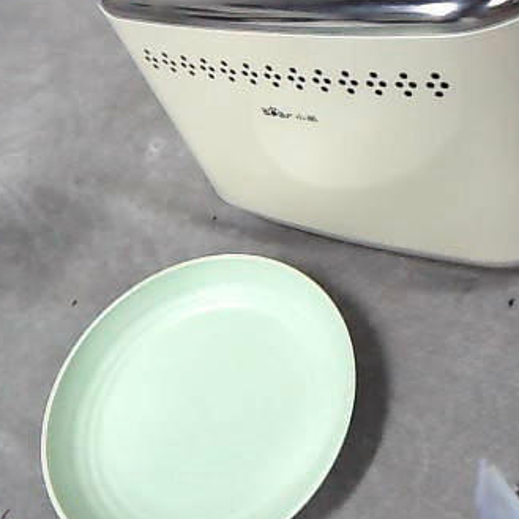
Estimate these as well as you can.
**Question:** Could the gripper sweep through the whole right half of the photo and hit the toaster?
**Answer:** yes

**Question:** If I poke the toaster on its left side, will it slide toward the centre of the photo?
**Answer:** no

